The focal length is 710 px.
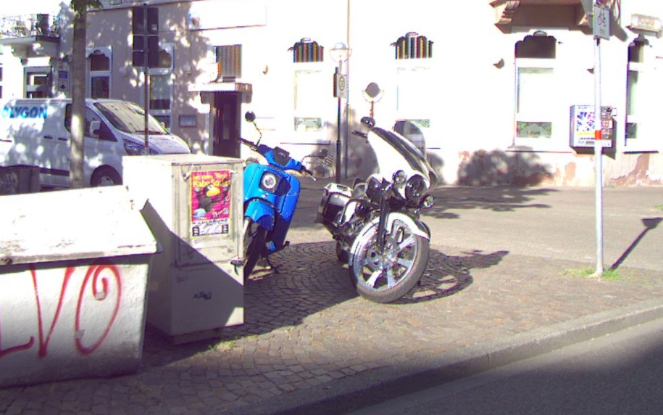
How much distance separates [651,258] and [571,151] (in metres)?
11.6

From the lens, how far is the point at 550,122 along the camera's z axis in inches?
799

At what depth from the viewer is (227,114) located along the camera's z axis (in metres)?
24.2

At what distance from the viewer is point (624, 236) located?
35.1 feet

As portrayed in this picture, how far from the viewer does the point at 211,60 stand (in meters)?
22.0

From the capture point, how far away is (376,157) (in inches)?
244

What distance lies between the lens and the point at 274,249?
24.7 ft

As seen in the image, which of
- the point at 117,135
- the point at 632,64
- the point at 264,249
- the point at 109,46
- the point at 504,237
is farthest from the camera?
the point at 109,46

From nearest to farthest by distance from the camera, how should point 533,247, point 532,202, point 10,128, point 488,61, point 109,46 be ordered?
point 533,247 → point 10,128 → point 532,202 → point 488,61 → point 109,46

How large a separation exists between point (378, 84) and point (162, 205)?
1694cm

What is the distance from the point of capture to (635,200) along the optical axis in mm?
16232

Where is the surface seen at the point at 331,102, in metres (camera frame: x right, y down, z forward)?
(-0.04, -2.98, 21.25)

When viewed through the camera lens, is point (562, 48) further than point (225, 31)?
No

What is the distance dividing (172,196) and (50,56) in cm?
2478

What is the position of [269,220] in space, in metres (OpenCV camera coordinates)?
(-0.55, 0.11, 6.34)

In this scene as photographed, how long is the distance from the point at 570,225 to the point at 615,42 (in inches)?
418

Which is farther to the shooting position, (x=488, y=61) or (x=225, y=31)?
(x=225, y=31)

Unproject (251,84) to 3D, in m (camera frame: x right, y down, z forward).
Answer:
(-2.56, -3.72, 22.34)

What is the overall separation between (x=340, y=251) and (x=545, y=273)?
75.8 inches

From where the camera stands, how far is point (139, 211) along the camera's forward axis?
4416 millimetres

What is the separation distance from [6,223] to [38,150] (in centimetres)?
1054

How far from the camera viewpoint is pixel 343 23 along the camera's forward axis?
2069 centimetres

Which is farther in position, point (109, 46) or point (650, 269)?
point (109, 46)
